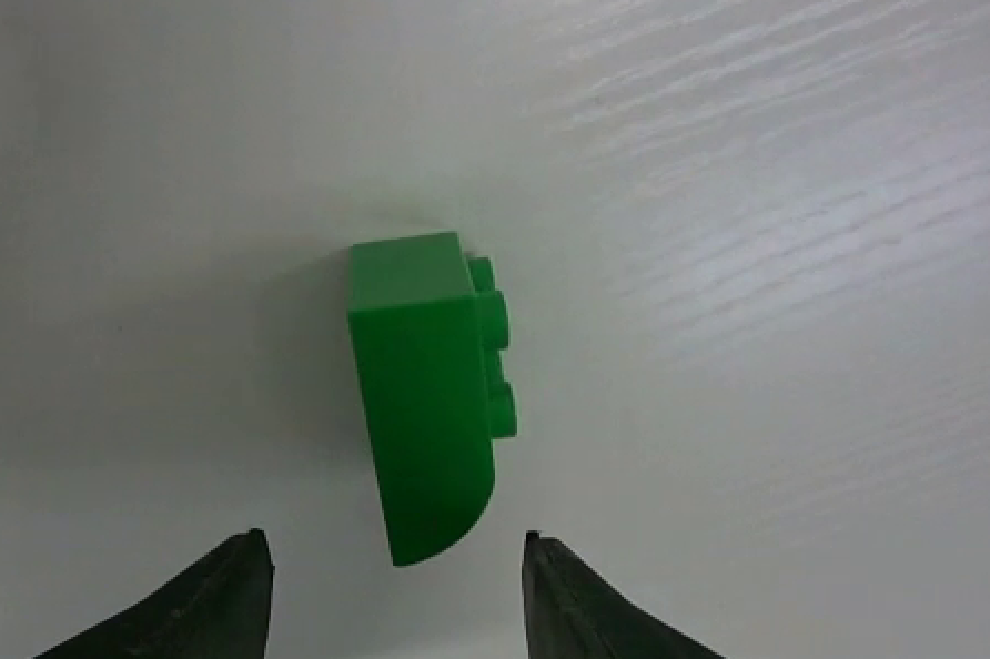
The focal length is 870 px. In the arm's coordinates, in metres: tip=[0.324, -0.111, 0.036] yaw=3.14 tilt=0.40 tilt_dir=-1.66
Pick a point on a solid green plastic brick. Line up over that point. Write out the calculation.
Solid green plastic brick: pixel (427, 307)
Going straight down, the gripper lands at: (393, 550)
Offset right in the picture ~ 0.006 m
Offset up in the picture ~ 0.045 m
Picture right, in the arm's axes = (cos(yaw), sin(yaw)) = (cos(3.14), sin(3.14)) = (-1.000, 0.002)
Picture up, in the arm's axes = (-sin(yaw), cos(yaw)) = (-0.002, -1.000)
Move = offset right * picture right + offset up * picture up = 0.006 * (-1.000, 0.002) + 0.045 * (-0.002, -1.000) = (-0.006, -0.045) m
New position = tip + move = (0.324, -0.111) + (-0.006, -0.045) = (0.318, -0.156) m
Length of the move = sqrt((-0.006)**2 + (-0.045)**2) = 0.045 m
Lined up before the move (within 0.02 m)? 0.045 >= 0.02, so no
